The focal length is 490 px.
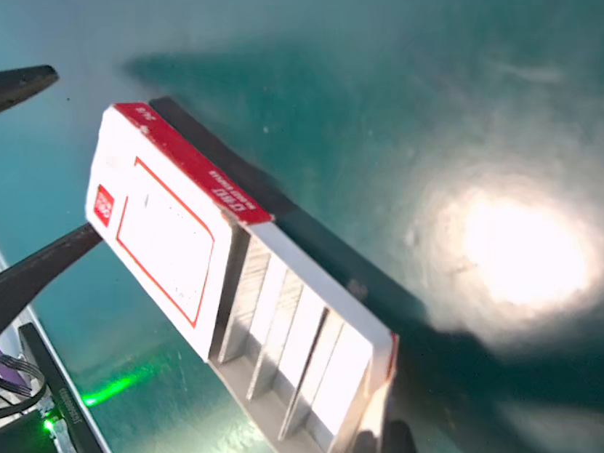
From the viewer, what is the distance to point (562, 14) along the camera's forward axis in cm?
5.7

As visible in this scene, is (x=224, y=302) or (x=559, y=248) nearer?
(x=559, y=248)

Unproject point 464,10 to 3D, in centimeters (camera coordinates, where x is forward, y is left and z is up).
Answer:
(6.8, -2.4, 3.0)

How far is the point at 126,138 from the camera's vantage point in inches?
5.63

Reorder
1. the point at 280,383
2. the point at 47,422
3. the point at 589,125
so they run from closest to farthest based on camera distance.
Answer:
the point at 589,125
the point at 280,383
the point at 47,422

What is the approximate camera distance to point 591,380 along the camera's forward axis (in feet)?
0.232

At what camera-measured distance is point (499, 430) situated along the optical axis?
0.088 meters

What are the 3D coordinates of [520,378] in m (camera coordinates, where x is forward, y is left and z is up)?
(0.081, -0.037, -0.024)

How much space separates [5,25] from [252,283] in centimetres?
23.3

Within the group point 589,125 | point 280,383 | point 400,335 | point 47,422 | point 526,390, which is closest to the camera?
point 589,125

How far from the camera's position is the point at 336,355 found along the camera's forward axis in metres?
0.107

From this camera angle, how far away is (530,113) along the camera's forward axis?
0.213 ft

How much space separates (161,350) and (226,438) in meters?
0.048

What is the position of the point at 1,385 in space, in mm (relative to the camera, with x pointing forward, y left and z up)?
(447, 235, -115)

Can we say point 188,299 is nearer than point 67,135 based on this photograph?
Yes

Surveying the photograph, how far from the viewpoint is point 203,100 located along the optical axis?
0.444 ft

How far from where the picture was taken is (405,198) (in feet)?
0.291

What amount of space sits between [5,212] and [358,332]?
403mm

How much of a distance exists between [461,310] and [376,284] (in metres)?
0.020

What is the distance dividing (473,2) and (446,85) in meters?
0.013

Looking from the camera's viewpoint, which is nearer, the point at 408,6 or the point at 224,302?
the point at 408,6

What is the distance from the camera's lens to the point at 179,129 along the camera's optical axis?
0.495 feet

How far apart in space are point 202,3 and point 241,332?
7.8 cm
